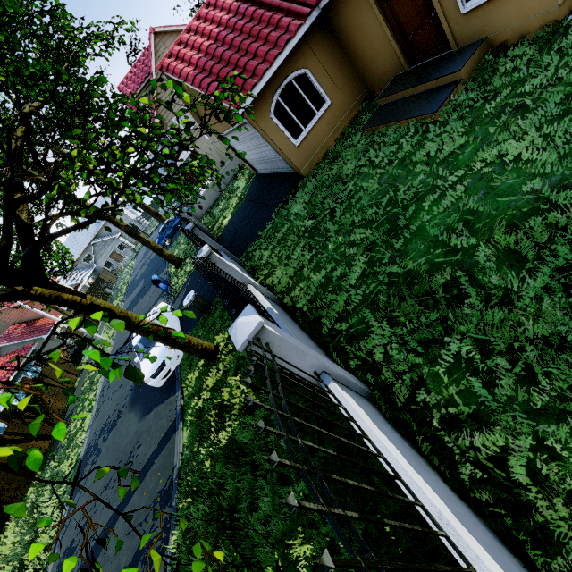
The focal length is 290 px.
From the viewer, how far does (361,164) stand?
8.27m

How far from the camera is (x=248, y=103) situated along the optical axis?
8.76 m

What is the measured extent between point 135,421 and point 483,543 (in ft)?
37.4

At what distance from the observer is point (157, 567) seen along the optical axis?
1.82 metres

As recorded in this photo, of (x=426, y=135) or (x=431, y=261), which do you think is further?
(x=426, y=135)

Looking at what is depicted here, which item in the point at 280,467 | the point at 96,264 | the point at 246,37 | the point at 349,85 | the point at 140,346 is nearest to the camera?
the point at 280,467

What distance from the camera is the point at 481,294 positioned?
3.88m

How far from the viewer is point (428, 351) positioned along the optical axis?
435cm

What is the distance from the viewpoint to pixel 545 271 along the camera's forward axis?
11.4ft

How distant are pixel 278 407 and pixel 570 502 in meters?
4.37

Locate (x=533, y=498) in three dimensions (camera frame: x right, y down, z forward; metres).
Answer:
(2.21, 1.90, 2.55)

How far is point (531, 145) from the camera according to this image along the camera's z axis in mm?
4555

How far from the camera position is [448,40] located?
7355 millimetres

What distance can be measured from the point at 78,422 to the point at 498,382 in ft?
64.8

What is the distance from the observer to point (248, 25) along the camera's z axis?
30.2 feet

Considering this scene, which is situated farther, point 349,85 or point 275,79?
point 349,85

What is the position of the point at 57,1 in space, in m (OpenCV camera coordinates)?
(-4.97, -6.20, 6.23)

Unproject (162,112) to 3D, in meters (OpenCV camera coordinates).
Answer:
(-9.28, -13.03, 21.44)

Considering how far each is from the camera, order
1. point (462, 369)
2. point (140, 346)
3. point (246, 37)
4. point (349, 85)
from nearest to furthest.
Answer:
point (462, 369) < point (246, 37) < point (349, 85) < point (140, 346)

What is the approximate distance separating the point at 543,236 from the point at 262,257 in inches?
286

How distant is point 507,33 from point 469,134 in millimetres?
2777

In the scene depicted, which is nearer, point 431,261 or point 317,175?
point 431,261

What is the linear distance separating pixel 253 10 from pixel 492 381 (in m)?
12.1
